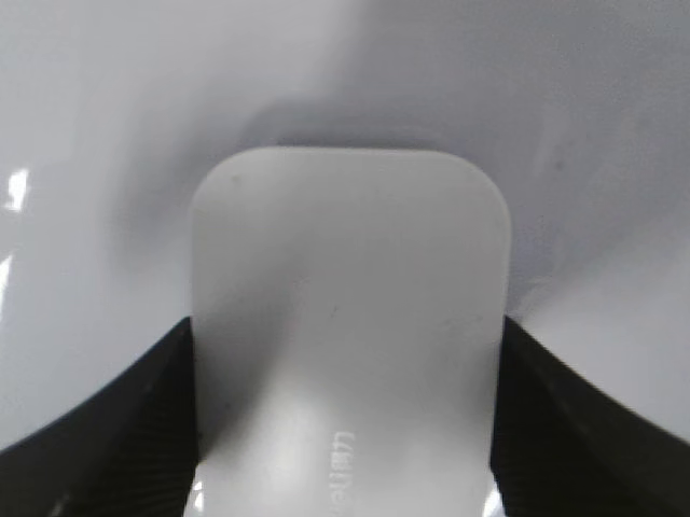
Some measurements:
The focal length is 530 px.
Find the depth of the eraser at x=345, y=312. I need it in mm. It's roughly 100 millimeters from the lens.
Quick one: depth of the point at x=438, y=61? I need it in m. Somewhere near 0.120 meters.
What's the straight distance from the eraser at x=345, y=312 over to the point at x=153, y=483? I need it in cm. They're about 4.2 centimeters apart.
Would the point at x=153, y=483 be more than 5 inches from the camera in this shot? no
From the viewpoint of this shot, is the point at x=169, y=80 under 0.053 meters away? no
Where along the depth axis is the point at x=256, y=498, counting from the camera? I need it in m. The camera is 0.108 meters from the point at x=256, y=498.
